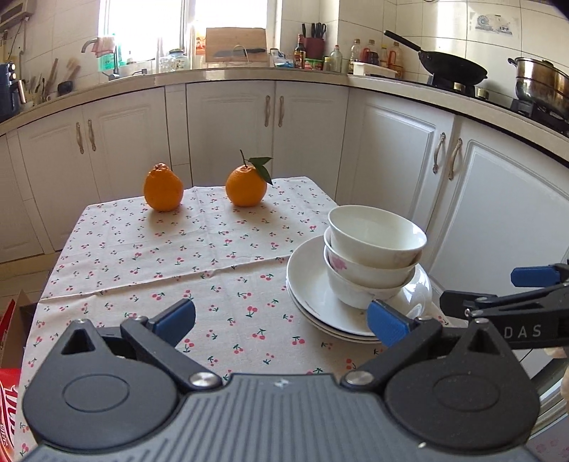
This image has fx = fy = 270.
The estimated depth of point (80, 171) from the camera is 0.898 metres.
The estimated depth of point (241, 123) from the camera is 1.072 metres.
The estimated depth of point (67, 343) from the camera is 0.061 metres.
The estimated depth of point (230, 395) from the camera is 0.051 metres.
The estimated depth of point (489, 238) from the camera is 0.623 metres.
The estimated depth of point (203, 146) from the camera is 1.072 metres.
